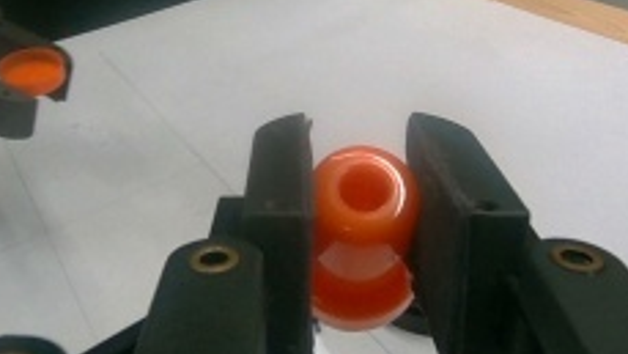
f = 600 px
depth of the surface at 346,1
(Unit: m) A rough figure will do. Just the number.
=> 0.52
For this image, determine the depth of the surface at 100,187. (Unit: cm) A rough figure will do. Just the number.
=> 34
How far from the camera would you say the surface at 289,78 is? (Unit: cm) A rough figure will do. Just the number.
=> 42
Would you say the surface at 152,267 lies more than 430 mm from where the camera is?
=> No.
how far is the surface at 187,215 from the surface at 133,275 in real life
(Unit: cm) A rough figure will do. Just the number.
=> 4
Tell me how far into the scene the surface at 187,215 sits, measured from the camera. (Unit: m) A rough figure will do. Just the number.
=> 0.31
